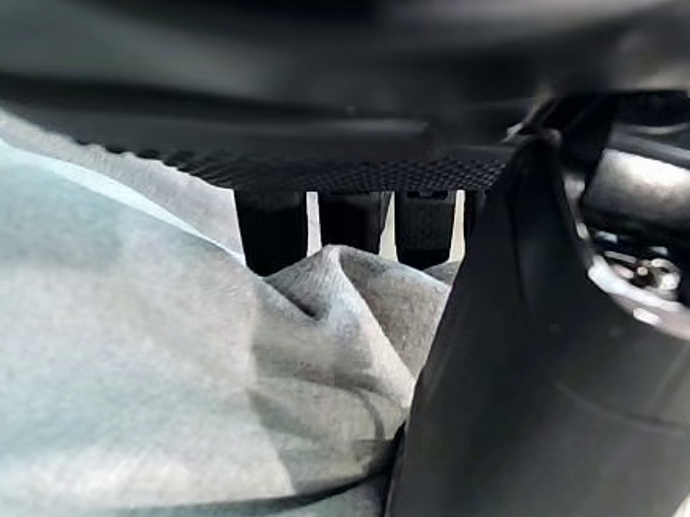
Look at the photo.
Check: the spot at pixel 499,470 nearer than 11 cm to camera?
Yes.
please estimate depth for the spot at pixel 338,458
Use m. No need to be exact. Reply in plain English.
The spot at pixel 338,458 is at a depth of 0.09 m.
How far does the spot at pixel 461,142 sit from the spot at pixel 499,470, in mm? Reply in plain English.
The direct distance between the spot at pixel 499,470 and the spot at pixel 461,142 works out to 49 mm.
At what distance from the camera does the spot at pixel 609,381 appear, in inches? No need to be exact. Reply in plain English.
In this image, the depth of the spot at pixel 609,381 is roughly 2 in.
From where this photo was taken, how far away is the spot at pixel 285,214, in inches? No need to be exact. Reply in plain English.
The distance between the lens and the spot at pixel 285,214 is 4 in.
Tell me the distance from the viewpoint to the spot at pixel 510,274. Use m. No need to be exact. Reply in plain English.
From where the picture was taken, the spot at pixel 510,274 is about 0.06 m away.
